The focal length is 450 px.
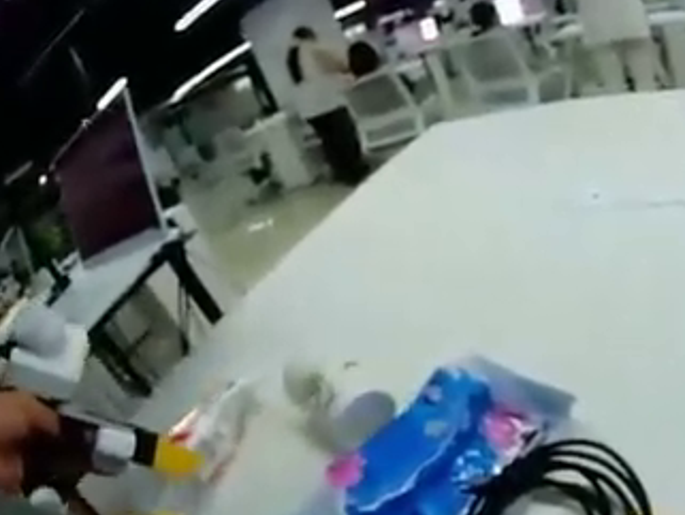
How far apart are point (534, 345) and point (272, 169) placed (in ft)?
13.480

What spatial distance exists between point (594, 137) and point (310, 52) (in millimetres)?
2758

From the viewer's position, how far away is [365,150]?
301.8 cm

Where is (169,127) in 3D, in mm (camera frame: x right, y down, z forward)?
(-1976, -1505, 4744)

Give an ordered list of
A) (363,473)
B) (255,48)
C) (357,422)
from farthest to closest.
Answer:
(255,48) → (357,422) → (363,473)

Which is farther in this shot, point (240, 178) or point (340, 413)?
point (240, 178)

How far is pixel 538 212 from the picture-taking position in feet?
1.797

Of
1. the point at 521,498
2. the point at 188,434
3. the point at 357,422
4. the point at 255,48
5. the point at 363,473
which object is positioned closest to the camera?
the point at 521,498

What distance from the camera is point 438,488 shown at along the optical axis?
0.250m

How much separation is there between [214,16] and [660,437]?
17.199 feet

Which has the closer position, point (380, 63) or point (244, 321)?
point (244, 321)

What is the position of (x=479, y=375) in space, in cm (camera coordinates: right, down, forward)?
(10.0, 8.6, 31.3)

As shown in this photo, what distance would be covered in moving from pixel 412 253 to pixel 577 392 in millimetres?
335

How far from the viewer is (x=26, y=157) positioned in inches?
156.02

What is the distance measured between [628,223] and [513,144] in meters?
0.439

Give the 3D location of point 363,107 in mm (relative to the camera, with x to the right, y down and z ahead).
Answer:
(121, -975, 2832)

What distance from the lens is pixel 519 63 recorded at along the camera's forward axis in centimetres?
237.1

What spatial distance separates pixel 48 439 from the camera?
28.1cm

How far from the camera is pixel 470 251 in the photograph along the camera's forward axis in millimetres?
537

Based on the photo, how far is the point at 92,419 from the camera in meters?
0.309

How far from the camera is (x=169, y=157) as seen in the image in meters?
4.858

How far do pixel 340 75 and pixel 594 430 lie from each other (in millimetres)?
3094

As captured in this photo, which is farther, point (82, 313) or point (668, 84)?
point (668, 84)
